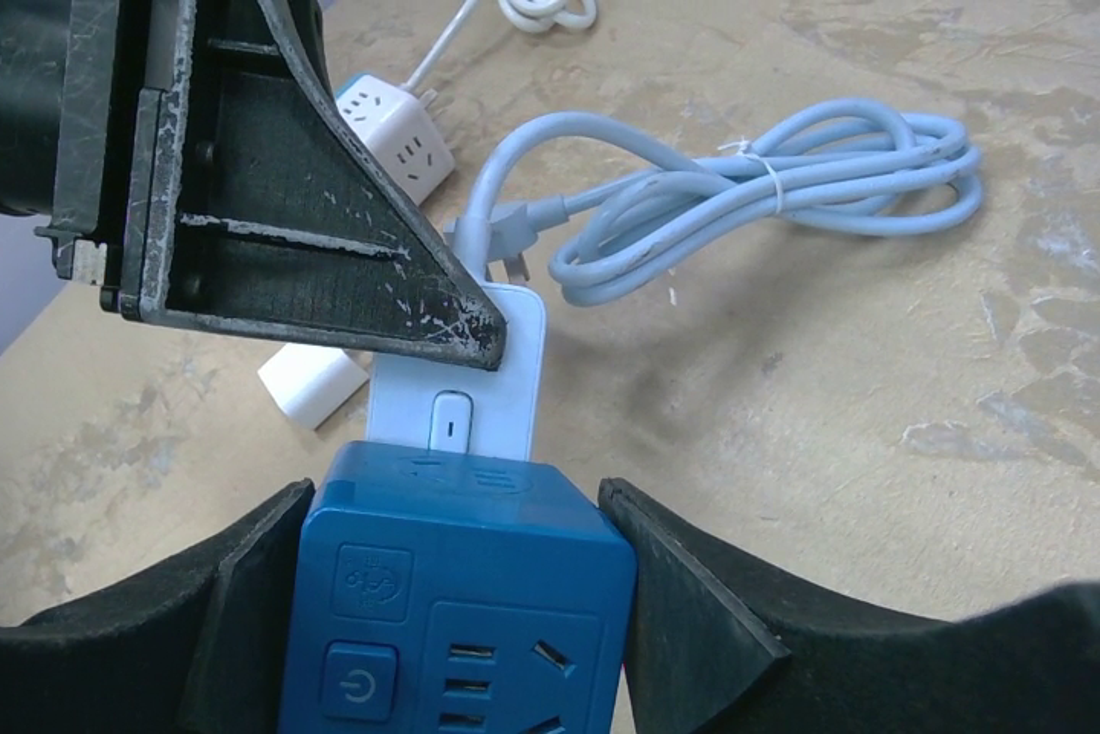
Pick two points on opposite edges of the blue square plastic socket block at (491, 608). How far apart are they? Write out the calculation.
Real span ≈ 5.6 cm
Edges: (297, 584), (627, 625)
Span in pixels = √((627 - 297)² + (625 - 584)²) = 333 px
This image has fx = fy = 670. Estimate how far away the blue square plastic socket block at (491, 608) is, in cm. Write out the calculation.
Depth = focal length · real span / span in pixels = 670 · 5.6 / 333 = 11.3 cm
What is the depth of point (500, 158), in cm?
18.5
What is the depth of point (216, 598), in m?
0.083
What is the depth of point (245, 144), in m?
0.151
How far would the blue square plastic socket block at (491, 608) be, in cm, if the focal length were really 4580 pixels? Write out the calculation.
Depth = focal length · real span / span in pixels = 4580 · 5.6 / 333 = 77.0 cm
